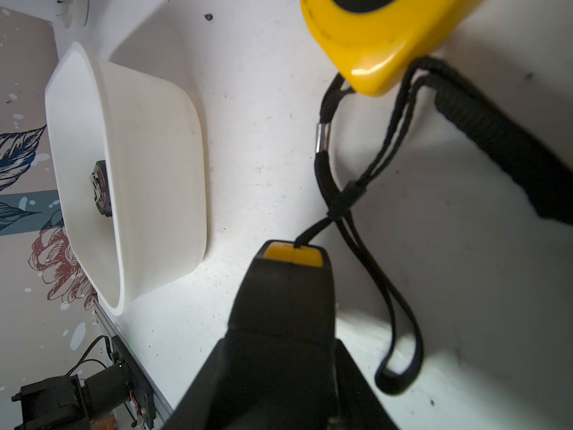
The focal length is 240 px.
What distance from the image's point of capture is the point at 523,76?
0.226 feet

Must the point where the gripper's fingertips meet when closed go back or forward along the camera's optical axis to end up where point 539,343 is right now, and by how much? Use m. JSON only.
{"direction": "back", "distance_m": 0.020}

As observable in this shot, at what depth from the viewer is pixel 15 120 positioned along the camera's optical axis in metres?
0.496

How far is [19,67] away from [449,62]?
2.594 ft

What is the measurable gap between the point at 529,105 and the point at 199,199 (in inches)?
6.66

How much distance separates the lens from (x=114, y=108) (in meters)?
0.122

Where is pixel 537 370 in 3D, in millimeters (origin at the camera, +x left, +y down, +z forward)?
(-76, 44, 77)

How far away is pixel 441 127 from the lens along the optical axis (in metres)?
0.082

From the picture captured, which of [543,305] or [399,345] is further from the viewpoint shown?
[399,345]

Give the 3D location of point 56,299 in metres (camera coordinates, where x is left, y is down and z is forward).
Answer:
(0.574, 0.195, 0.576)

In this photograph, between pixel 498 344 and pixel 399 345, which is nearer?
pixel 498 344

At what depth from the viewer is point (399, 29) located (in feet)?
0.220

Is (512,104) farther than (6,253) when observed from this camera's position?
No

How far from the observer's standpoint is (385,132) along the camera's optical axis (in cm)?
9.4

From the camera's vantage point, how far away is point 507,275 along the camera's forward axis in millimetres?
78

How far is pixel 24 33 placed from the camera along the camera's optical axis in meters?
0.489

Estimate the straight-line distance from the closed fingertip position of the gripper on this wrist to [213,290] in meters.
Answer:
0.121

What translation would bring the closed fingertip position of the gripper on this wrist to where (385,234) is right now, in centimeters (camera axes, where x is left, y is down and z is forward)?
(-4.4, -4.2, 0.5)

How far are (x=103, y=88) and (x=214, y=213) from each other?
0.311ft

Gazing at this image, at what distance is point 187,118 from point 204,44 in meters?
0.048

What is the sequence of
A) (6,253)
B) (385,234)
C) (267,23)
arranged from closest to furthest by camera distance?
(385,234) → (267,23) → (6,253)

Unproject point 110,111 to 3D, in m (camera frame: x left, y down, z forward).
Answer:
(0.091, -0.050, 0.120)

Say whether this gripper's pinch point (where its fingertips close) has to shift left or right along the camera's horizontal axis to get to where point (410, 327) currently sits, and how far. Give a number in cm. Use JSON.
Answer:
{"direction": "right", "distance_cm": 5.3}

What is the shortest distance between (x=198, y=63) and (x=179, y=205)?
9.4 centimetres

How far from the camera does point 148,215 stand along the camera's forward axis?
0.142 metres

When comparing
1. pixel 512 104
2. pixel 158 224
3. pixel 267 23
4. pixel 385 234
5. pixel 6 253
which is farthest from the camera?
pixel 6 253
